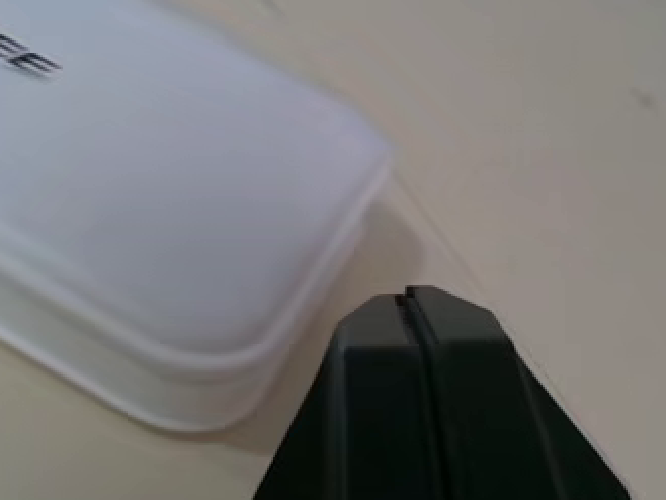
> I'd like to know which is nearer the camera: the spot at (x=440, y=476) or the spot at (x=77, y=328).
The spot at (x=440, y=476) sits closer.
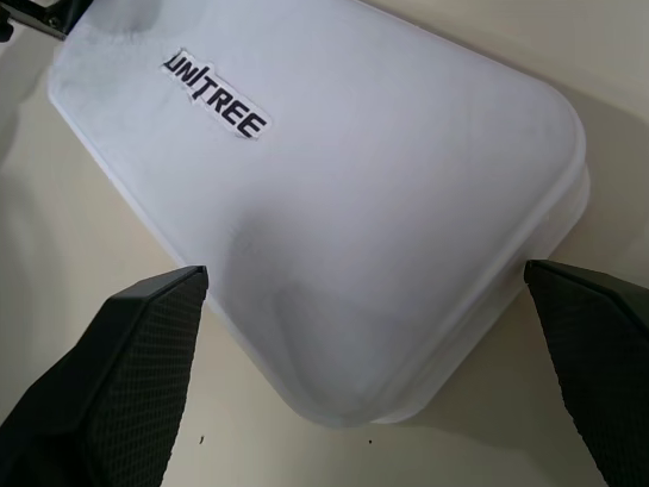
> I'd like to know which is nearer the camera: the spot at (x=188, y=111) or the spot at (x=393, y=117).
The spot at (x=393, y=117) sits closer.
